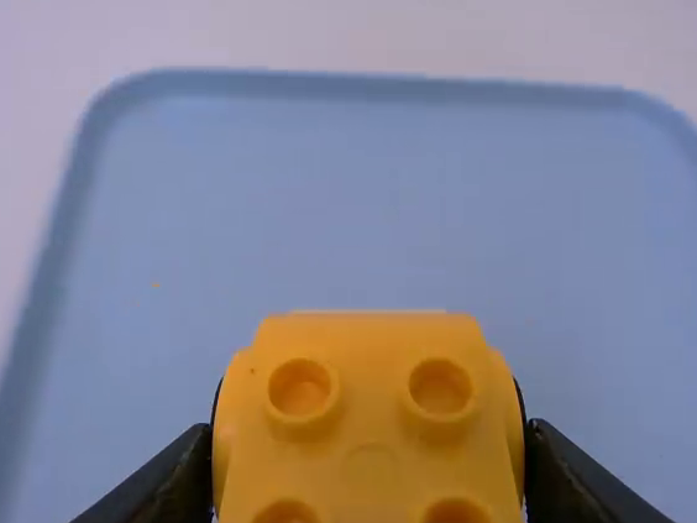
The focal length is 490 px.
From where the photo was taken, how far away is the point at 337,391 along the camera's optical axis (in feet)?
0.257

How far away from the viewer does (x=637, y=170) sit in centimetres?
22.0

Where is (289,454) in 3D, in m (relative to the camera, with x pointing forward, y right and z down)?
(0.076, -0.009, 0.030)

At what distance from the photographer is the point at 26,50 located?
0.236 meters

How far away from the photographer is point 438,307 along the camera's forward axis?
0.175 meters

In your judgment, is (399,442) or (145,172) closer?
(399,442)

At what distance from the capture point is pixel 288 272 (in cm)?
17.9

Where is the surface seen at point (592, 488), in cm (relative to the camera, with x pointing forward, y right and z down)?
(6.4, 3.4, 3.1)

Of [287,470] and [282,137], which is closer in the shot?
[287,470]

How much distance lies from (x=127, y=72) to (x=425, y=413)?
22.7 cm

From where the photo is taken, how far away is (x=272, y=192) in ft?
0.648

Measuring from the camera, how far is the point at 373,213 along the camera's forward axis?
0.642 feet

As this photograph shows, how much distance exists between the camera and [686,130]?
0.767 feet

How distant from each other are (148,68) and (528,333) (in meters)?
0.208

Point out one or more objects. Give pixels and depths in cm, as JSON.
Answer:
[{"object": "block", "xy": [370, 466], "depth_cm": 7.4}]

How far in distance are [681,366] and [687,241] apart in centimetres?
6.0

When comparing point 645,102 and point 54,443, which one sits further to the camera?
point 645,102

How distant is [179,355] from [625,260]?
0.174 metres
